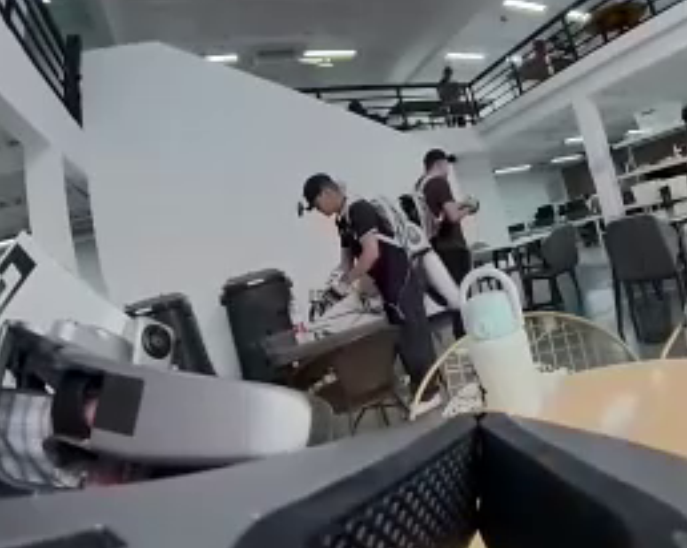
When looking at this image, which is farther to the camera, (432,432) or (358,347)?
(358,347)

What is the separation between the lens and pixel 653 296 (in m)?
2.037

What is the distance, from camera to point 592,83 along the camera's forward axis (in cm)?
366.6

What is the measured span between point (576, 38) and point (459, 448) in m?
5.518

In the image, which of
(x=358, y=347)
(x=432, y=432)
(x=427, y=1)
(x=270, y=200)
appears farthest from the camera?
(x=427, y=1)

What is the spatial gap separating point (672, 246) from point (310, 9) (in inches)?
228.43

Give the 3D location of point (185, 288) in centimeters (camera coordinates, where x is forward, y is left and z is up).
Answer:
(333.4, 126.3, -12.8)

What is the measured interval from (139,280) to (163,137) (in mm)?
1202

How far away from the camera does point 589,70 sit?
3.617 m

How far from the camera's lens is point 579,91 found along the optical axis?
386.9 centimetres

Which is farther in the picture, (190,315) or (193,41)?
(193,41)

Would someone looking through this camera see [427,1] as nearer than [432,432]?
No

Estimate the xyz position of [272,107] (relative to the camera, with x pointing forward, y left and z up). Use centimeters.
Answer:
(385.1, 74.3, 158.3)

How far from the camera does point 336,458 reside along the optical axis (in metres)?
0.089

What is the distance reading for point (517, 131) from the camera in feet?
16.263

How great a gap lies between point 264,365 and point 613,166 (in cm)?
420.0

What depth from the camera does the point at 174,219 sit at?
3.383 m

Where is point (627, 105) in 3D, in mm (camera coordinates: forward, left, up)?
(3886, -3450, 2122)

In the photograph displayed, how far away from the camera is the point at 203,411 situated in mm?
134

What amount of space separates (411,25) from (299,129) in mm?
3208

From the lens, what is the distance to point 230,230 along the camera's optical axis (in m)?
3.548

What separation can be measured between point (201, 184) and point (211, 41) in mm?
3798

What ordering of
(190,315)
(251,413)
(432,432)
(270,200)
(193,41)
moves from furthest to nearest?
(193,41)
(270,200)
(190,315)
(251,413)
(432,432)
